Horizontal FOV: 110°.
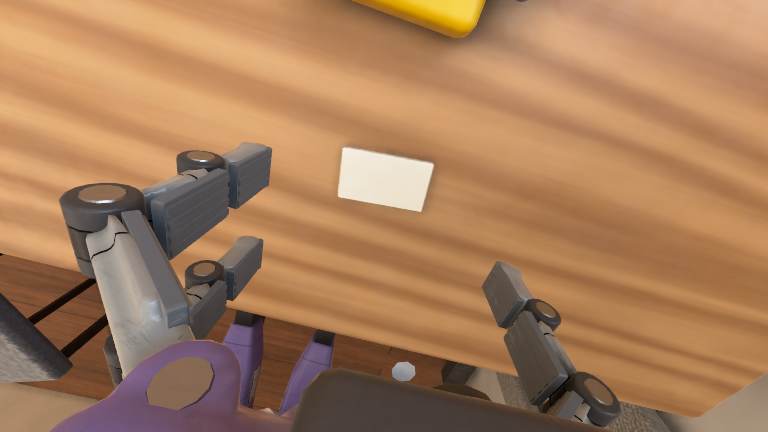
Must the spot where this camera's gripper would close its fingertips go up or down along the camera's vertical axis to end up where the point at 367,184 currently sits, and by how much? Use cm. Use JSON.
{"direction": "up", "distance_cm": 4.4}

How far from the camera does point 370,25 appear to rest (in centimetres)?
19.6

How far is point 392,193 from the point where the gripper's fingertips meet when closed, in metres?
0.101

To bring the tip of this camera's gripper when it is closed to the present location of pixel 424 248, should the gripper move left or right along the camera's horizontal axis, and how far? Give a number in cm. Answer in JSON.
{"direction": "right", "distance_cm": 4.3}

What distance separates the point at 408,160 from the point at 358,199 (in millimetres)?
58

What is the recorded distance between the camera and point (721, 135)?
0.216 meters

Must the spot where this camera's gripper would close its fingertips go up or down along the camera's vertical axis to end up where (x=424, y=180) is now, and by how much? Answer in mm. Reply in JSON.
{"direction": "up", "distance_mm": 47}

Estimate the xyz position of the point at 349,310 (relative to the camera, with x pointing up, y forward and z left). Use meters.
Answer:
(-0.112, 0.324, 0.041)

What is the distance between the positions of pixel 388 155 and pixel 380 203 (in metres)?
0.045

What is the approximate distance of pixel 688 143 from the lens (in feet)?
0.722

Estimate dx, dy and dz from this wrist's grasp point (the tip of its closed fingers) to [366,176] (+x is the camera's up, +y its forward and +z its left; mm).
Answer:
(51, 87, 14)

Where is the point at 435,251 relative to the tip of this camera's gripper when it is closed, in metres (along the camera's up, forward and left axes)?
(-0.020, 0.126, -0.054)

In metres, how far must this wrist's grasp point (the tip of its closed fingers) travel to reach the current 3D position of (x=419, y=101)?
0.127

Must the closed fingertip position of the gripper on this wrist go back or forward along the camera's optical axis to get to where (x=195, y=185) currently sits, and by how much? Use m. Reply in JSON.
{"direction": "back", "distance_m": 0.069}

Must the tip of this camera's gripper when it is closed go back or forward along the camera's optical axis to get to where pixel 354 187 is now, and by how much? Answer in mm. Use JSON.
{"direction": "forward", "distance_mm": 93}

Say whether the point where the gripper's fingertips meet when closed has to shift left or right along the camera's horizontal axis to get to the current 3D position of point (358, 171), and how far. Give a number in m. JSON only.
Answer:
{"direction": "left", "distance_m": 0.021}

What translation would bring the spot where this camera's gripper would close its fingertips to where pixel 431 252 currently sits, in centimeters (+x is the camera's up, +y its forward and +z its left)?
(-2.2, 12.7, -5.0)

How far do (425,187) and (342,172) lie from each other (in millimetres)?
74

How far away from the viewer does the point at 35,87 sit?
22.7 cm

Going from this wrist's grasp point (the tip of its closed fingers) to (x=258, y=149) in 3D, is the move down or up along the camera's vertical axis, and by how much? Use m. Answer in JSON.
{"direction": "up", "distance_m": 0.045}
